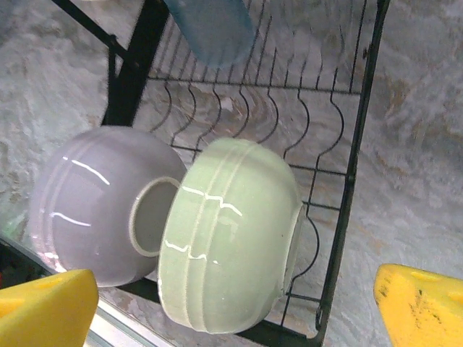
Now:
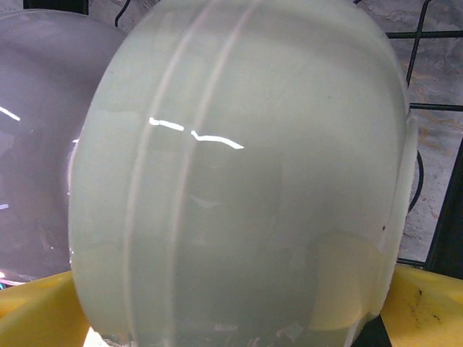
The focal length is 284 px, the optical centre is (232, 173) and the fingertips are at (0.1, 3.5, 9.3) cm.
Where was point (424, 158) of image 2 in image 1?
[320, 230]
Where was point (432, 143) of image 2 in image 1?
[324, 220]
